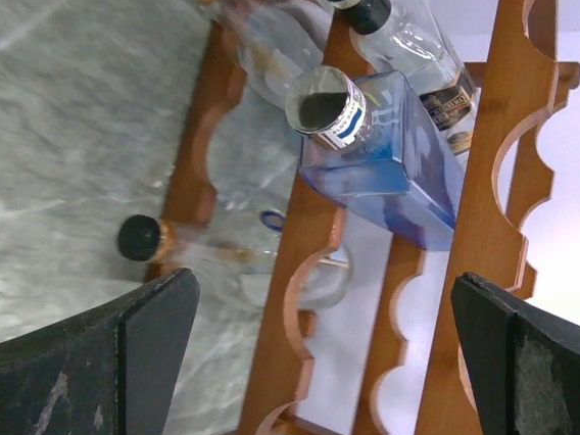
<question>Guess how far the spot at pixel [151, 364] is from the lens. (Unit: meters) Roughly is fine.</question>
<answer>0.12 m.</answer>
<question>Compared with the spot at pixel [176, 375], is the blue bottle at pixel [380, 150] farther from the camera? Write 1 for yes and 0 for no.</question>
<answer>1</answer>
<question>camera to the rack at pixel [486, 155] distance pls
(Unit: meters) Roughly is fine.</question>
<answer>0.23 m.</answer>
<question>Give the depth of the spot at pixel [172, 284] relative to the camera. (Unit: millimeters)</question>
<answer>133 mm.</answer>
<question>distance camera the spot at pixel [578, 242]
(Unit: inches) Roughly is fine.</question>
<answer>19 in.</answer>
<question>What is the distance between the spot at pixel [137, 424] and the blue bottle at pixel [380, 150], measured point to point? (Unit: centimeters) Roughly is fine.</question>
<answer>16 cm.</answer>
